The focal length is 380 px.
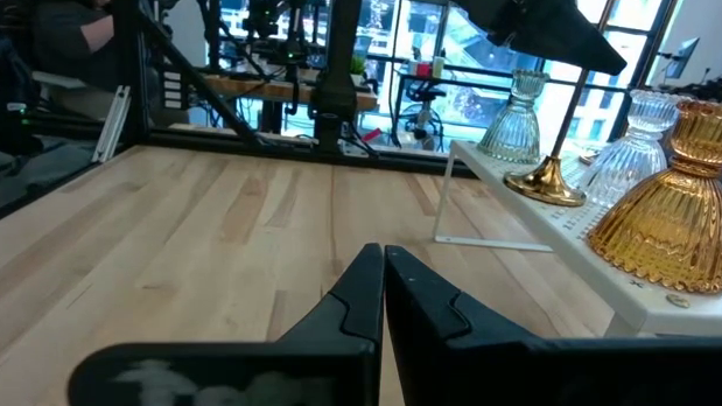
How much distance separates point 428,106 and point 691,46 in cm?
239.6

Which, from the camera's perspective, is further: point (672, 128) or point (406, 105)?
point (406, 105)

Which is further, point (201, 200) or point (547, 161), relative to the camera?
point (201, 200)

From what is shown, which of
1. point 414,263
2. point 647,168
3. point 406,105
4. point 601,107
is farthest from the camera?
point 601,107

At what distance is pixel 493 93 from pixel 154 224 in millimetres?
3899

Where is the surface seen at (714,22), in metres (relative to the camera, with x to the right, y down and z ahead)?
(3.099, -1.579, 3.324)

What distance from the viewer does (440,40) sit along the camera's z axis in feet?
12.218

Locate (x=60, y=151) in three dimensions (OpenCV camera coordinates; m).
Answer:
(-0.512, -0.088, 0.627)

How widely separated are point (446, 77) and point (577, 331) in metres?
3.764

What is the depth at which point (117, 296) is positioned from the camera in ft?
1.093

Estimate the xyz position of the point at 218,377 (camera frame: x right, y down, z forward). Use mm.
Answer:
(-13, 15, 33)

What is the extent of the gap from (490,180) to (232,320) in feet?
0.861

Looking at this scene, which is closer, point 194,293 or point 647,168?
point 647,168

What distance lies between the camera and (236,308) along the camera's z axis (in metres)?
0.342

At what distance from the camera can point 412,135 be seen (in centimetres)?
371.4

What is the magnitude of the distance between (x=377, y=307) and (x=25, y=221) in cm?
52.5

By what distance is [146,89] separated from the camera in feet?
2.257

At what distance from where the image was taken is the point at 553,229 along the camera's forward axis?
0.826 ft

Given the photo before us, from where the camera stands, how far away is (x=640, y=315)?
0.587 ft

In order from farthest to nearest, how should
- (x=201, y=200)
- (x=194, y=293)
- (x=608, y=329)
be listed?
(x=201, y=200)
(x=194, y=293)
(x=608, y=329)

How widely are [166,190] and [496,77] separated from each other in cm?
381.7

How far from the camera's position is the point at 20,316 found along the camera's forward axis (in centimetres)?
29.8

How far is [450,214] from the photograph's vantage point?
60.2 centimetres
